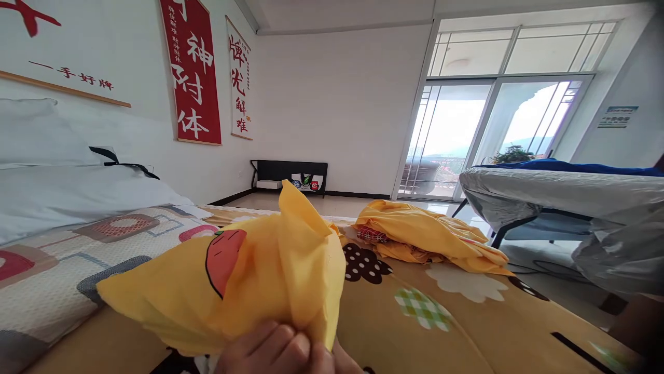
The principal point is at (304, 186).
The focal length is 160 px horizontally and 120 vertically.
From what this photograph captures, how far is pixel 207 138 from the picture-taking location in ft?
5.223

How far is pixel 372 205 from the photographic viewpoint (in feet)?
2.555

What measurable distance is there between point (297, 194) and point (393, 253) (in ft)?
1.797

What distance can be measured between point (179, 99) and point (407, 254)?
1.921m

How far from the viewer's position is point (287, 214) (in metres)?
0.215

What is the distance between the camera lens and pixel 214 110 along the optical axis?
1.577 m

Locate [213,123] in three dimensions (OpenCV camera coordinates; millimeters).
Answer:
(-914, -844, 1617)

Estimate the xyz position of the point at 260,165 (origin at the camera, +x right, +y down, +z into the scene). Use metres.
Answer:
(-0.720, -0.452, 2.613)

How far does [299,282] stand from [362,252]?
1.714ft

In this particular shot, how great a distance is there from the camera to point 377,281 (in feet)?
1.519

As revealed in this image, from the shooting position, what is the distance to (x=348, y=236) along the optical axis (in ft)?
2.395

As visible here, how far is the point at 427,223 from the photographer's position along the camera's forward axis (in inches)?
19.85

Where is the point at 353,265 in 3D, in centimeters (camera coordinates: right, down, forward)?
(15.9, 34.7, 53.4)

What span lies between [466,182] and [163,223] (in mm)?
1931

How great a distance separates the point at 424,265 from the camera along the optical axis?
53.7 centimetres

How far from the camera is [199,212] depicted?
0.827 metres
